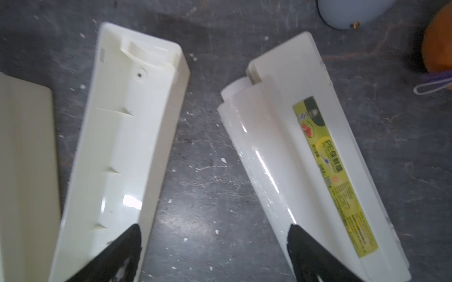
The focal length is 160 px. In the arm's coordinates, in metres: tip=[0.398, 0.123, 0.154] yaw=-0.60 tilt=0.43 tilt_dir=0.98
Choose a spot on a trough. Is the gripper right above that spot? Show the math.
Trough: pixel (122, 146)
Spot straight below the gripper: (221, 173)
Gap right in the image ≈ -0.151 m
Gap up in the image ≈ 0.038 m
Image right, in the arm's axes = (cos(yaw), sin(yaw)) = (cos(-0.60), sin(-0.60)) = (0.825, -0.565)
Image up, in the arm's axes = (-sin(yaw), cos(yaw)) = (0.565, 0.825)
Move = gap right × image right + gap up × image up = -0.151 × (0.825, -0.565) + 0.038 × (0.565, 0.825) = (-0.103, 0.117) m
New position = tip + move = (0.398, 0.123) + (-0.103, 0.117) = (0.295, 0.240) m
Length of the move = √((-0.103)² + 0.117²) = 0.156 m
Lined up (within 0.02 m)? 0.156 ≥ 0.02, so no
